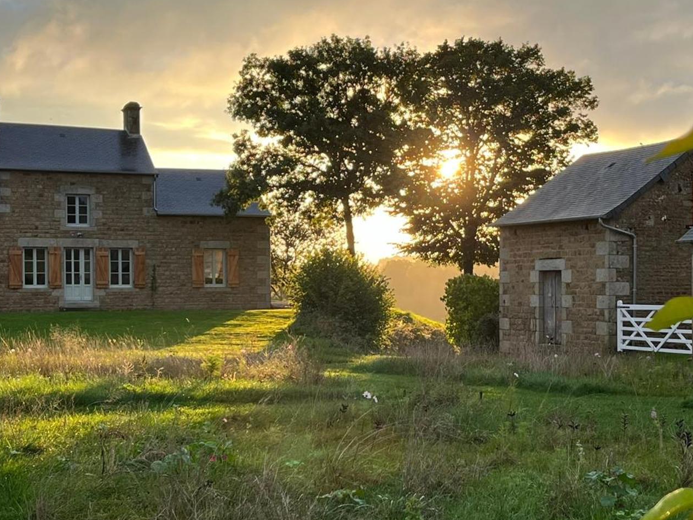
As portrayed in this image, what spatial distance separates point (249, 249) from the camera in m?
32.4

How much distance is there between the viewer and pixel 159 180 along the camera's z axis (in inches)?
1303

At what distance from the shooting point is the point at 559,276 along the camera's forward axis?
19.6m

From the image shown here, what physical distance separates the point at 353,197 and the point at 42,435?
2468 cm

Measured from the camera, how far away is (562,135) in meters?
34.2

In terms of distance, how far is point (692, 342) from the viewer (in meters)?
16.4

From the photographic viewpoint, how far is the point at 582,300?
18761mm

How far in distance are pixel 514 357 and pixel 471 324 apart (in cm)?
824

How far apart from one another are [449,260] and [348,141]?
6.00 metres

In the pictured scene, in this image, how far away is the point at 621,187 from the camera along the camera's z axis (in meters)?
18.8

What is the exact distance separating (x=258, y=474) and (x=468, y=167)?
92.0 feet

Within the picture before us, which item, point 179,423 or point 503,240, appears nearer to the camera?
point 179,423

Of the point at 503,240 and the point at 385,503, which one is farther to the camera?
the point at 503,240

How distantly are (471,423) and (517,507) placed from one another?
2.90 meters

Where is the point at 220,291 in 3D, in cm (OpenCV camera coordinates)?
(-442, 110, 3194)

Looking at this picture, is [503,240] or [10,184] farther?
[10,184]

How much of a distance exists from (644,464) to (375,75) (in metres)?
26.7

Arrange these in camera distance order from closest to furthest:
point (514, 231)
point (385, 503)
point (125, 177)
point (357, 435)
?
point (385, 503) < point (357, 435) < point (514, 231) < point (125, 177)

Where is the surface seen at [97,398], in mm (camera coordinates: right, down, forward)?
(-2910, 1620, 10610)

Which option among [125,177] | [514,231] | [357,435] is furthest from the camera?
[125,177]

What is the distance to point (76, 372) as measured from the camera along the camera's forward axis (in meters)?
12.4

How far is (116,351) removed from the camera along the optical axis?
14513 mm

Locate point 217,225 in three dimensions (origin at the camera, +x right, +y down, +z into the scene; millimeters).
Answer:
(-4521, -1194, 31998)
